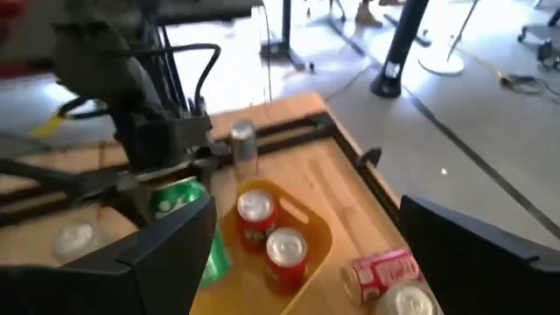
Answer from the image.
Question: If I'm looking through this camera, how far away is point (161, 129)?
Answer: 29.7 cm

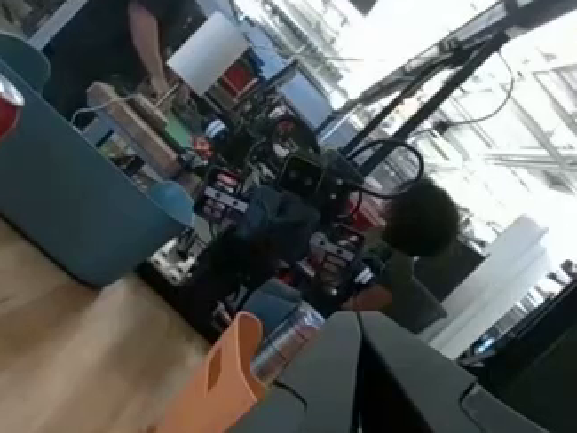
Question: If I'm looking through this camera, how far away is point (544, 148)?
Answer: 507.7 cm

